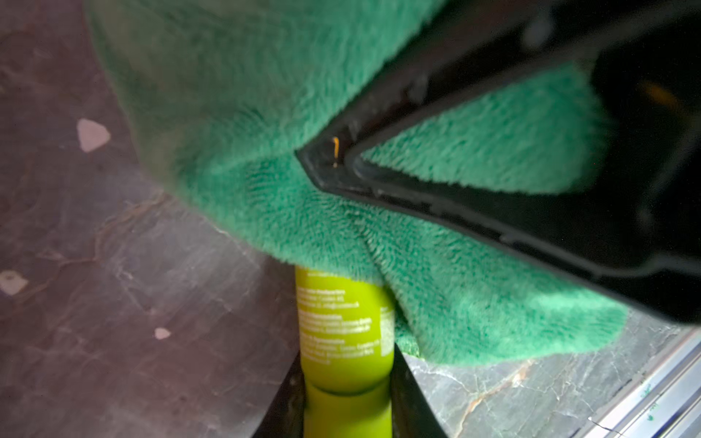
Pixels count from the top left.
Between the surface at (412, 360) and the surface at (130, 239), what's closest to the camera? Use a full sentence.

Between the surface at (412, 360) and the surface at (130, 239), the lens is nearest to the surface at (130, 239).

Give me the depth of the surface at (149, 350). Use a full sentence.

The distance from the camera to the surface at (149, 350) is 8.5 cm.

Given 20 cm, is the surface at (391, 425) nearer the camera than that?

Yes

